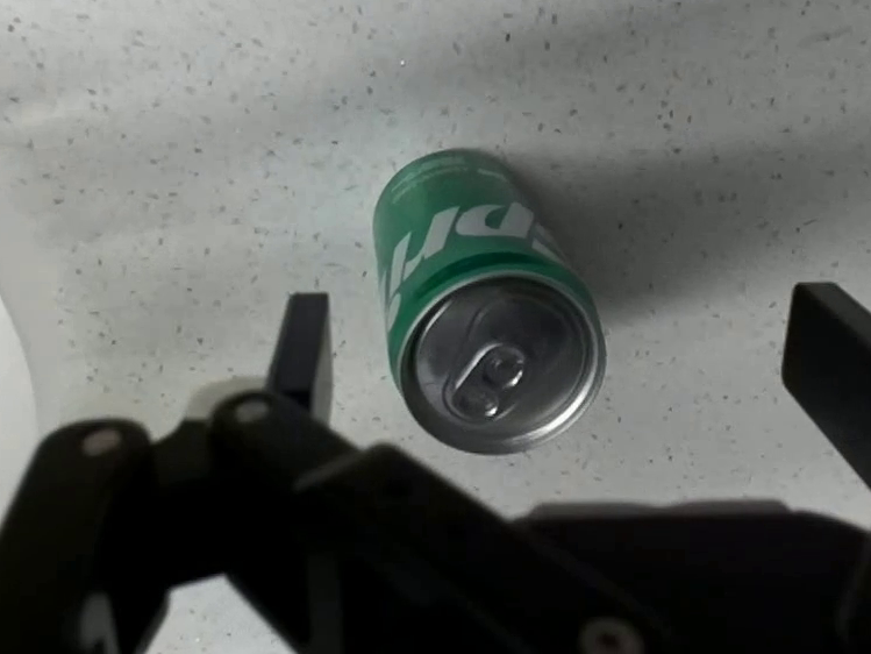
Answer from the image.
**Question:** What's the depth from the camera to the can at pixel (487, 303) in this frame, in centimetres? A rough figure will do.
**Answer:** 21 centimetres

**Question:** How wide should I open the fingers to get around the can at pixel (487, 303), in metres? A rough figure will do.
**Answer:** 0.05 metres

